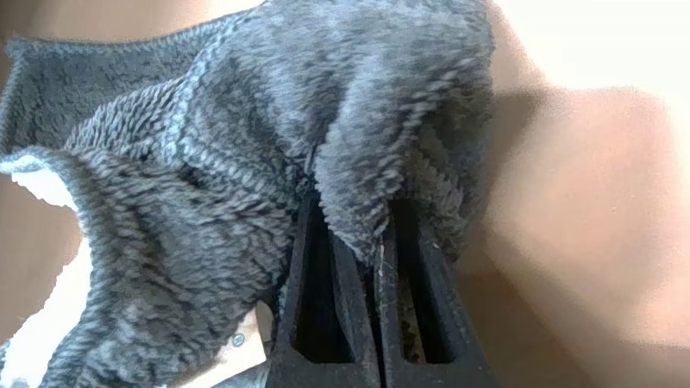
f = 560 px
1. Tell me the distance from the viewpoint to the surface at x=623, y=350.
103 millimetres
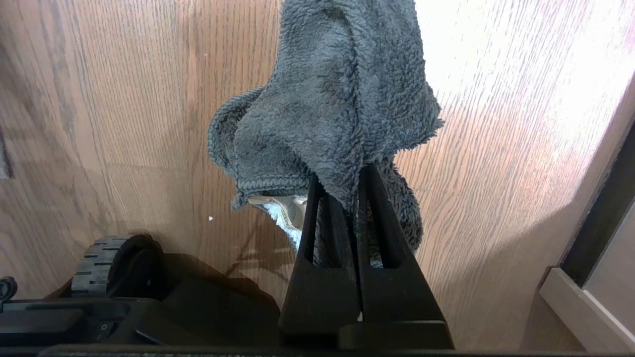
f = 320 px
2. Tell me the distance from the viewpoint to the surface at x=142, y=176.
500 millimetres
